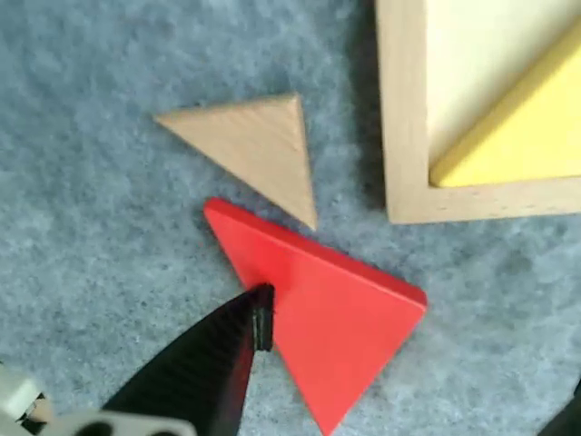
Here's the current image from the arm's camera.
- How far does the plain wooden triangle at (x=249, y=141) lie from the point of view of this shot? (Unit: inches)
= 3.8
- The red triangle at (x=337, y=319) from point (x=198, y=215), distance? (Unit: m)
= 0.050
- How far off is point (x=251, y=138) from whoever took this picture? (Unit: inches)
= 3.8
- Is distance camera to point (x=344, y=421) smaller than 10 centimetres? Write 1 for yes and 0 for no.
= 0
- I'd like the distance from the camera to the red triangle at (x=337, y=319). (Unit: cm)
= 11.9
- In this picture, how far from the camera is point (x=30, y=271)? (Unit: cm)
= 13.5
